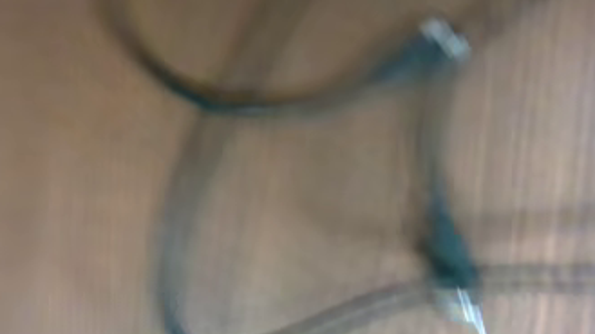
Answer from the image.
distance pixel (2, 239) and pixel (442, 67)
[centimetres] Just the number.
19.3
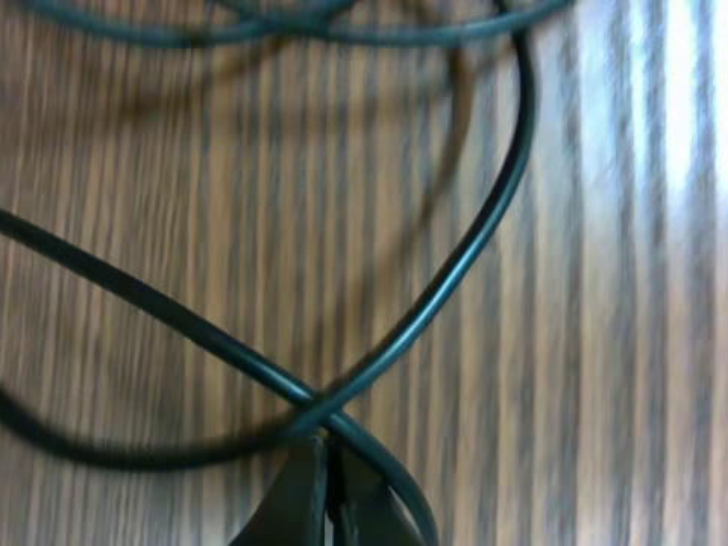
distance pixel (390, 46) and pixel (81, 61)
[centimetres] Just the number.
6.7
